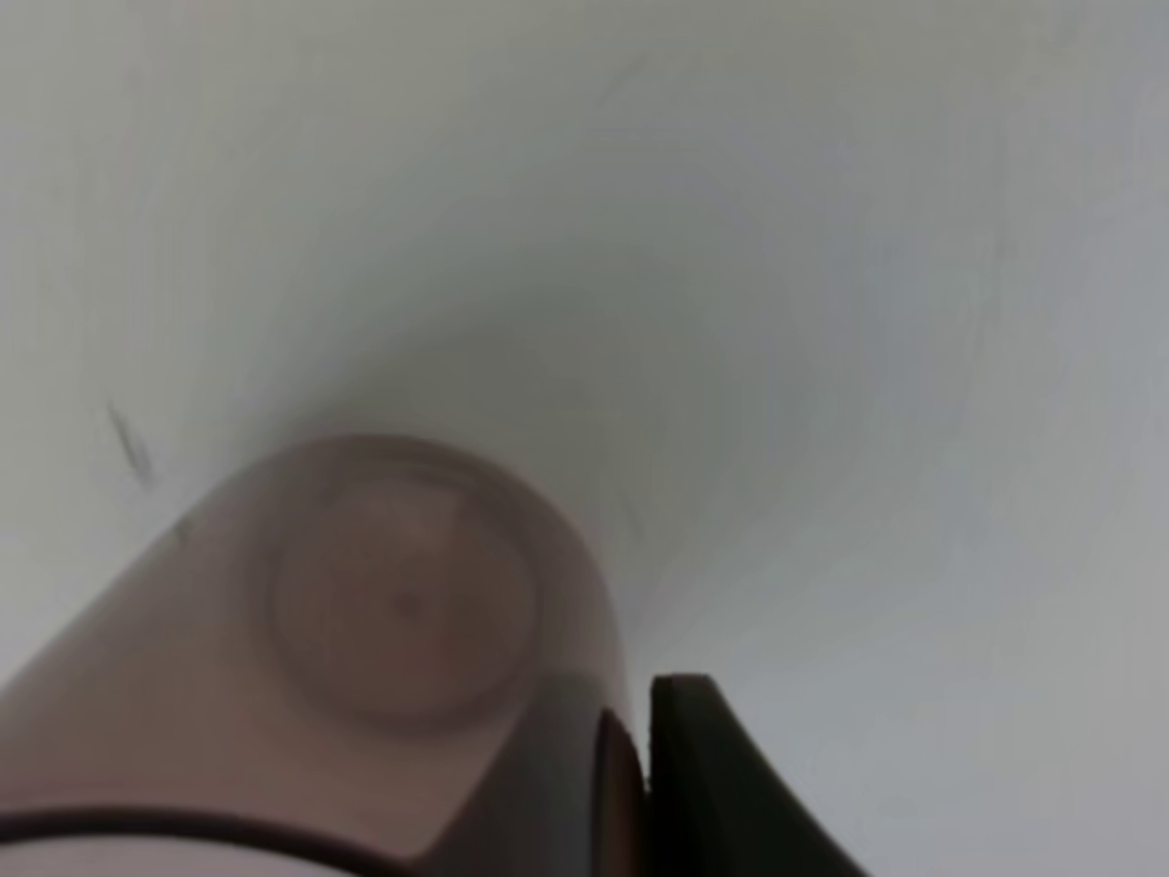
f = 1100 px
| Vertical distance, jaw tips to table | 4 cm |
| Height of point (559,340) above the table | 0 cm |
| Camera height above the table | 15 cm |
